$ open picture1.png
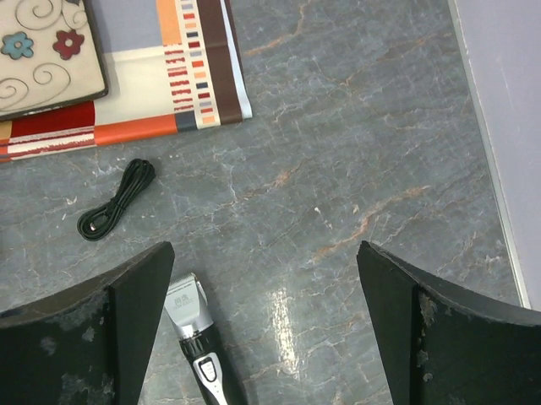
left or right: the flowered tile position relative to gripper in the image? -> Left
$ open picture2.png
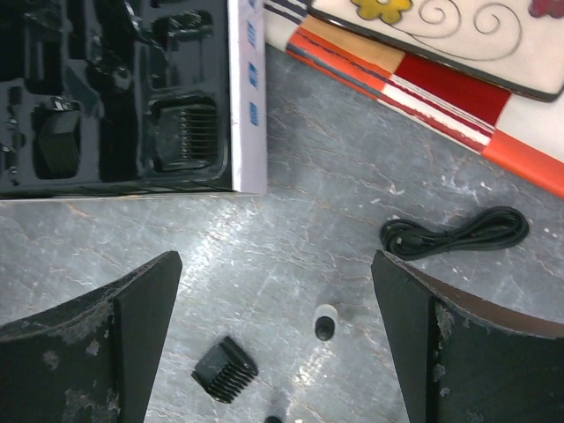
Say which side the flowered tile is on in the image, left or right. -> Right
